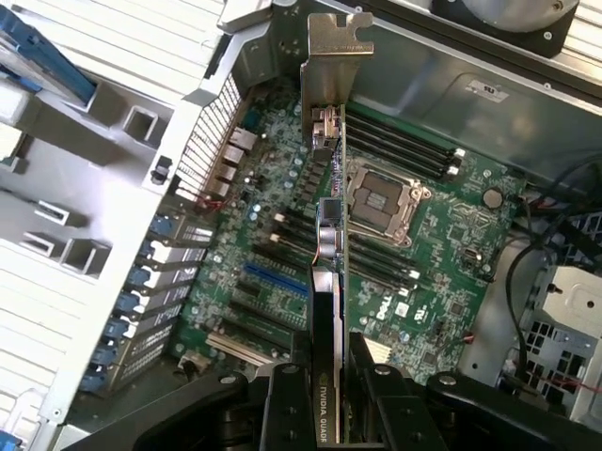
<question>How much distance lies between the surface at (387, 314) and the CPU socket near (382, 202), point to point? (in centimetres) Answer in JSON.</question>
<answer>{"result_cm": 11.6}</answer>
<question>depth of the CPU socket near (382, 202)
(in centimetres) Answer in JSON.</question>
<answer>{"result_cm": 39.0}</answer>
<question>Let me know the depth of the gpu near (332, 244). (in centimetres) Answer in JSON.</question>
<answer>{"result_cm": 15.9}</answer>
<question>Of the surface at (35, 105) and the surface at (287, 200), which has the smaller depth? Answer in JSON.</question>
<answer>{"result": "surface at (35, 105)"}</answer>
<question>How do the surface at (52, 181) and the surface at (522, 255) compare, which is closer to the camera? Answer in JSON.</question>
<answer>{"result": "surface at (522, 255)"}</answer>
<question>How far into the scene is the surface at (22, 386), counting from the camera? (in centimetres) Answer in JSON.</question>
<answer>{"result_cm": 39.6}</answer>
<question>Could you check if the surface at (387, 314) is closer to the camera than 51 cm? Answer in JSON.</question>
<answer>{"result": true}</answer>
